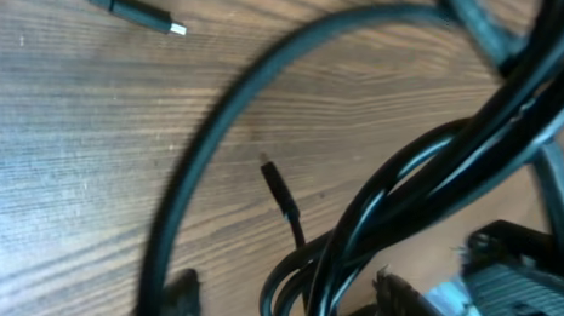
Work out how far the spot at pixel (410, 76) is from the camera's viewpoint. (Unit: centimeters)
Its depth is about 29.7 cm.
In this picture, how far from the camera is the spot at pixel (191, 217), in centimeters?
Looks like 23.5 cm.
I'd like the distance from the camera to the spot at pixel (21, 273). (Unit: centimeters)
Somewhere near 18.7 cm.
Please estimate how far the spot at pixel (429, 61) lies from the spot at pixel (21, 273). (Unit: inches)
Just about 11.6 in.
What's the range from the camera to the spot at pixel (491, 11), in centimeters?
Somewhere near 32.0 cm.
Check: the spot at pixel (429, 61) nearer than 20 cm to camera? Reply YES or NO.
NO
